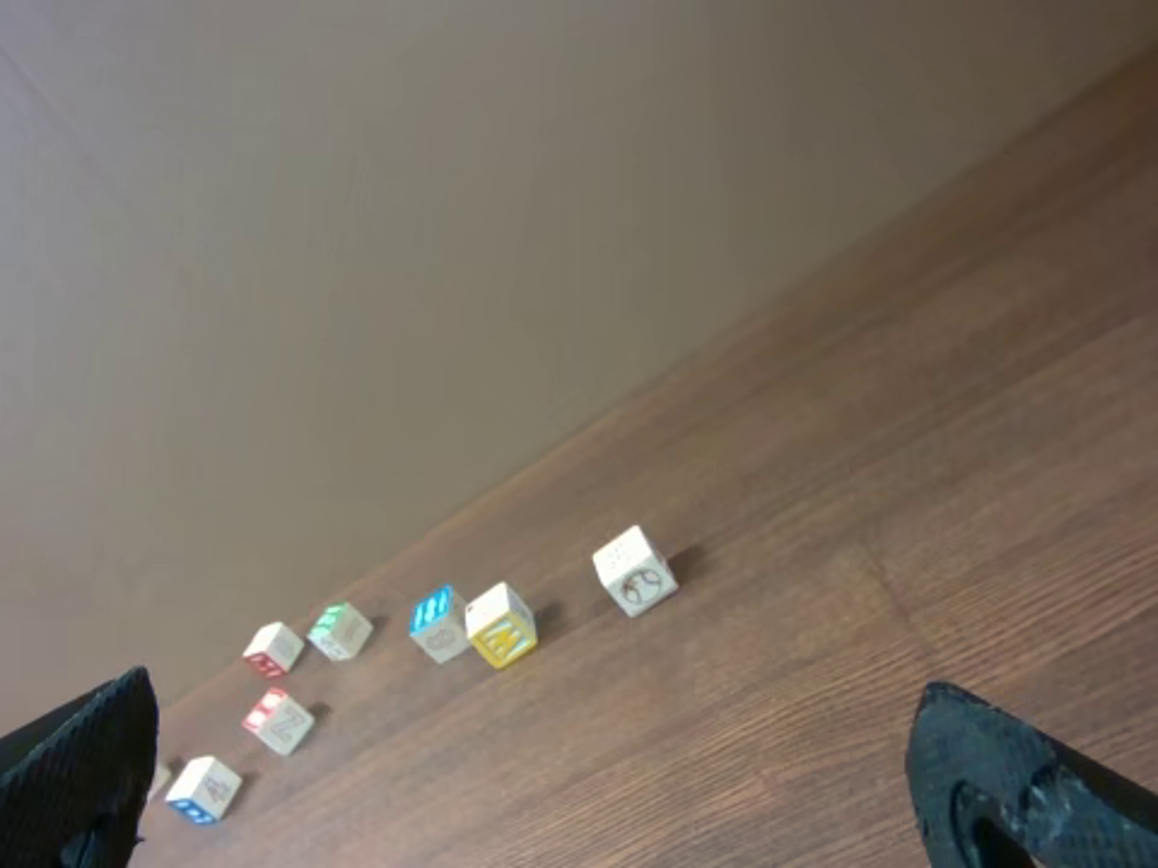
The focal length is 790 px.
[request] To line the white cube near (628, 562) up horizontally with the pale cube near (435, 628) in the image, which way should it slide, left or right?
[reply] Left.
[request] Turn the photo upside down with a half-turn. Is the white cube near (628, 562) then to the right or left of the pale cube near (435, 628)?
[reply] Left.
